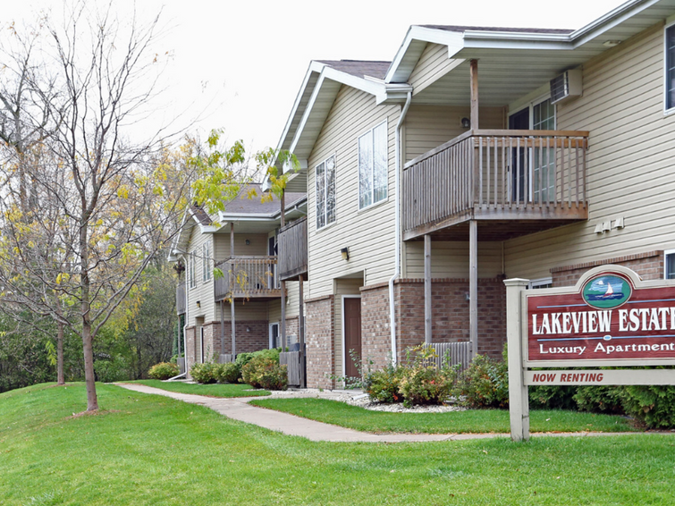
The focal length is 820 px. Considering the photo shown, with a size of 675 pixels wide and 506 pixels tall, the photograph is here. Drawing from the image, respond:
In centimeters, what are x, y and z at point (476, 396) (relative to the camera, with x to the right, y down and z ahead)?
(218, 225, 1287)

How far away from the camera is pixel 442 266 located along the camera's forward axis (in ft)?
54.0

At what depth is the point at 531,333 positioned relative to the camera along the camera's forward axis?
328 inches

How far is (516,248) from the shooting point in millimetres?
16116

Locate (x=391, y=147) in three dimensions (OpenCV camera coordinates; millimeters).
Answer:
(1117, -2205, 17079)

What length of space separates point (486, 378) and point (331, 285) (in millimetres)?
8590

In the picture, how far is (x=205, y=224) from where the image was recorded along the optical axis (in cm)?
3261

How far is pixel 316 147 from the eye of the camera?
2258 cm

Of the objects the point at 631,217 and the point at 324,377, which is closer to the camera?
the point at 631,217

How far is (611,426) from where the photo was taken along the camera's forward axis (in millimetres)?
9768

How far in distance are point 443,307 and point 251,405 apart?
440cm

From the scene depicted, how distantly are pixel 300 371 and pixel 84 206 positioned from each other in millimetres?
9168

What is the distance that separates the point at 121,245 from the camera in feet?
50.7

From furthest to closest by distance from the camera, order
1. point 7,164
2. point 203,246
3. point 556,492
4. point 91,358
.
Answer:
point 203,246, point 7,164, point 91,358, point 556,492

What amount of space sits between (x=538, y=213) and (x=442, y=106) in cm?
407

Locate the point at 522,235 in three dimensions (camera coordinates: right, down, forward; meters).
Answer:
(3.54, -0.33, 15.63)

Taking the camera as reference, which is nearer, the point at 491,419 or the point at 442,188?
the point at 491,419

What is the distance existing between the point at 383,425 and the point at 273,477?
3.65 m

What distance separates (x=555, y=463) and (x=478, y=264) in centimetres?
935

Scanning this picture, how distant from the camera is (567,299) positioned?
8194 mm

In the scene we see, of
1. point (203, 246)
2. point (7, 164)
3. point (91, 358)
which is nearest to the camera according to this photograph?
point (91, 358)

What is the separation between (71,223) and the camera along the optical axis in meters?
17.0

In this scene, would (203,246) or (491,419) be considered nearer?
(491,419)
